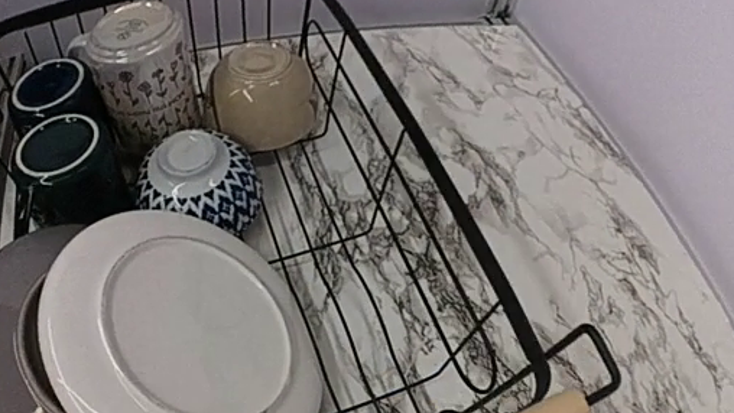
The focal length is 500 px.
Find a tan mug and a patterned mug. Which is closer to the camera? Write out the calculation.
Tan mug: at (263, 93), depth: about 41.4 cm
Patterned mug: at (140, 68), depth: about 33.9 cm
Compare the depths: 33.9 < 41.4
Answer: patterned mug
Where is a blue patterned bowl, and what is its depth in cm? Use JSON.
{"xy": [198, 176], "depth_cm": 35.9}
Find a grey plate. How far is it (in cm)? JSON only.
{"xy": [10, 386], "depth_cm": 21.2}
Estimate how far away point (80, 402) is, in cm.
21.0
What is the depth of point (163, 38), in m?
0.342
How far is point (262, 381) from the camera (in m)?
0.295
